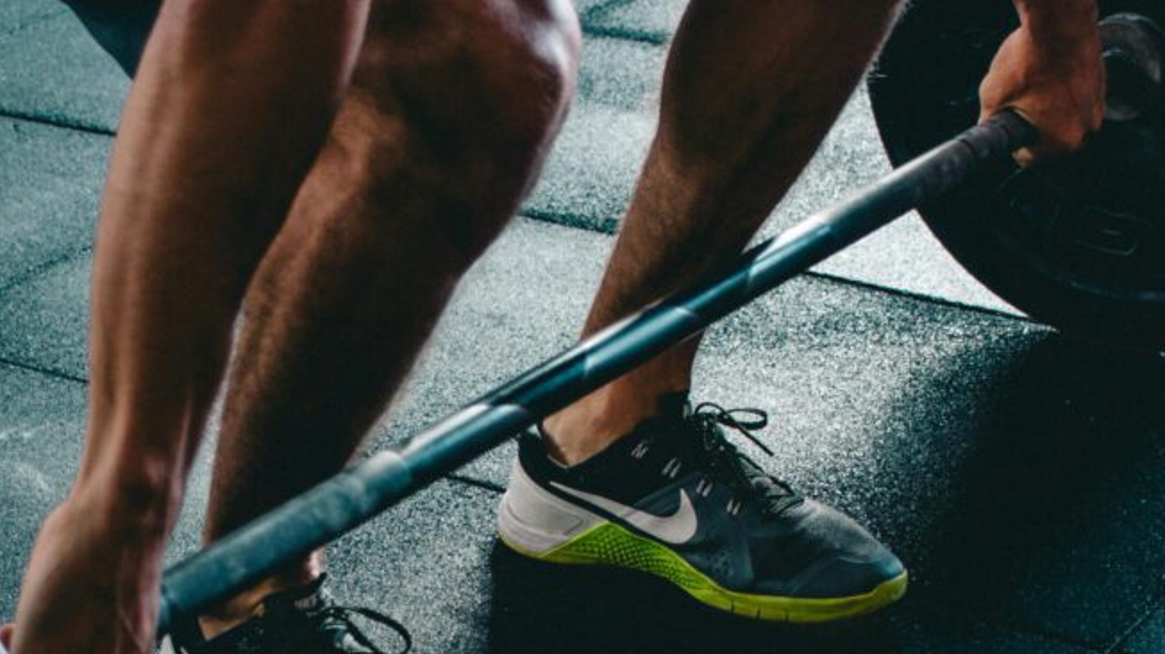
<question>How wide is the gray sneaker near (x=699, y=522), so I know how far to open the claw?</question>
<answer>approximately 11 cm</answer>
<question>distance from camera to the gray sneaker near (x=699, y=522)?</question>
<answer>approximately 212 cm</answer>
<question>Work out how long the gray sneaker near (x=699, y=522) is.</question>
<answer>approximately 25 cm</answer>
